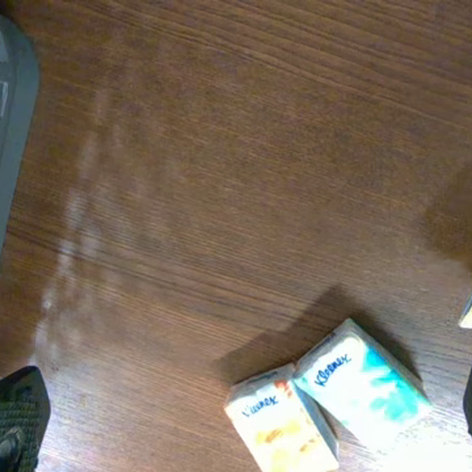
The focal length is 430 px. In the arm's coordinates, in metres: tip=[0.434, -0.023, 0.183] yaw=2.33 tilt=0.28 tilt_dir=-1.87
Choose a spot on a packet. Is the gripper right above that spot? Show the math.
Packet: at (277, 418)
Where the gripper would land: (298, 227)
Gap right in the picture ~ -0.009 m
Gap up in the picture ~ -0.126 m
Picture right, in the arm's axes = (cos(yaw), sin(yaw)) = (cos(2.33), sin(2.33)) = (-0.688, 0.725)
Picture up, in the arm's axes = (-sin(yaw), cos(yaw)) = (-0.725, -0.688)
Move = gap right * picture right + gap up * picture up = -0.009 * (-0.688, 0.725) + (-0.126) * (-0.725, -0.688) = (0.098, 0.080) m
Target = tip + move = (0.434, -0.023) + (0.098, 0.080) = (0.532, 0.057) m
Length of the move = sqrt(0.098**2 + 0.080**2) = 0.127 m
Lined up (within 0.02 m)? 0.127 >= 0.02, so no
